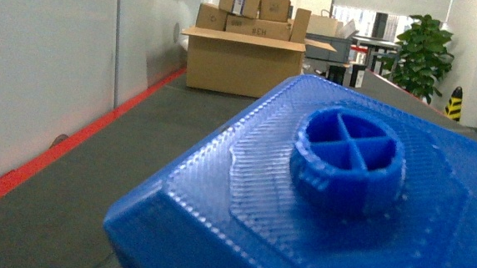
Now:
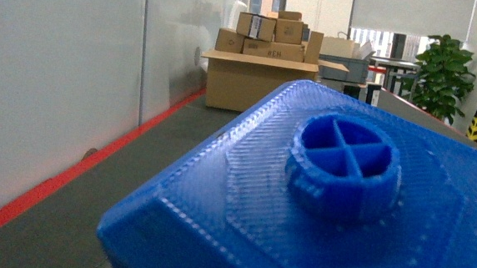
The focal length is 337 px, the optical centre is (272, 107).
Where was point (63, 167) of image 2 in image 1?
[29, 156]
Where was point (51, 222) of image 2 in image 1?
[14, 222]
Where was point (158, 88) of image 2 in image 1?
[135, 67]
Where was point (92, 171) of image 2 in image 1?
[63, 160]
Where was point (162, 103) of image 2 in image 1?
[139, 83]
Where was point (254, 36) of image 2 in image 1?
[238, 12]
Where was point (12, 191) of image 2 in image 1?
out of view
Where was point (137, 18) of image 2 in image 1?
out of view
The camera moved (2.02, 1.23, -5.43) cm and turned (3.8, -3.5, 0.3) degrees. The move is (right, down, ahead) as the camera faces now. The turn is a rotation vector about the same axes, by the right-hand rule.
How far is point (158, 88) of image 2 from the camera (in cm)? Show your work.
Same point in image 1: (135, 67)
Lens distortion: small
Without the rotation = (135, 67) rotated by (-3.8, 3.5, -0.3) degrees = (159, 91)
Parallax in y = 91 - 88 = 3 px, too small to triangulate
Depth ≈ 126.5 cm
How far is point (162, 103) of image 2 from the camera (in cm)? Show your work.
Same point in image 1: (139, 83)
Lens distortion: small
Without the rotation = (139, 83) rotated by (-3.8, 3.5, -0.3) degrees = (162, 106)
Parallax in y = 106 - 103 = 3 px, too small to triangulate
Depth ≈ 132.4 cm
